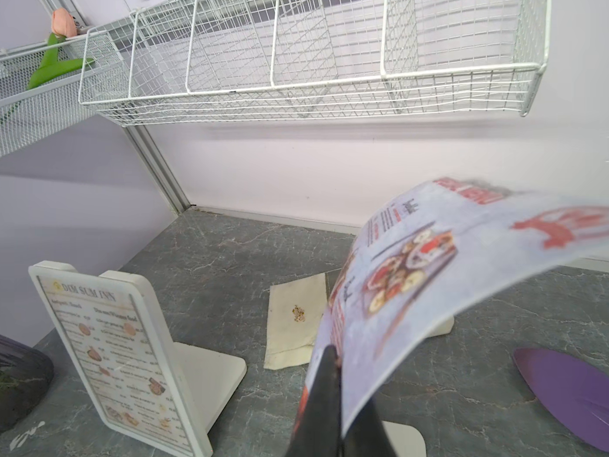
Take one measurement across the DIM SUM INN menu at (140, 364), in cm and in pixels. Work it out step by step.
True size ≈ 25.1 cm
Edges: (28, 270), (213, 424)
Size in pixels = √((213 − 28)² + (424 − 270)²) = 241 px
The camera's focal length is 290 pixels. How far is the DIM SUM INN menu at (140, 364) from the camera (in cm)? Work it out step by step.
Distance = focal length × true size ÷ size in pixels = 290 × 25.1 ÷ 241 = 30.2 cm
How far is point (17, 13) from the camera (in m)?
0.493
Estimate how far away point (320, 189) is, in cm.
54.7
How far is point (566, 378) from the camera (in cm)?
30.0
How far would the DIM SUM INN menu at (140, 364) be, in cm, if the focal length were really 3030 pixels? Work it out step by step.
Distance = focal length × true size ÷ size in pixels = 3030 × 25.1 ÷ 241 = 315.6 cm
